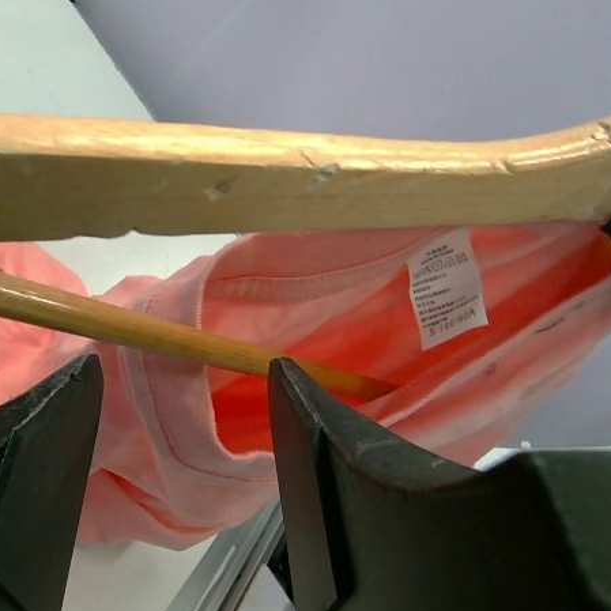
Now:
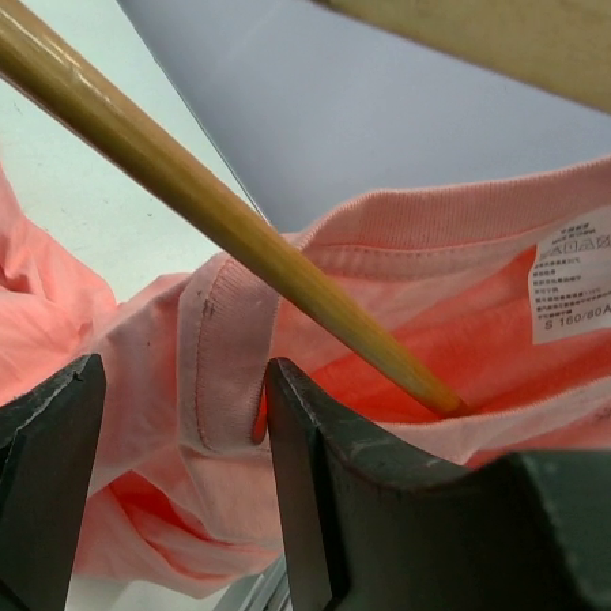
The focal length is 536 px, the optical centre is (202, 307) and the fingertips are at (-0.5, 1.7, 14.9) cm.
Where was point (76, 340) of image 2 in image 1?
[49, 334]
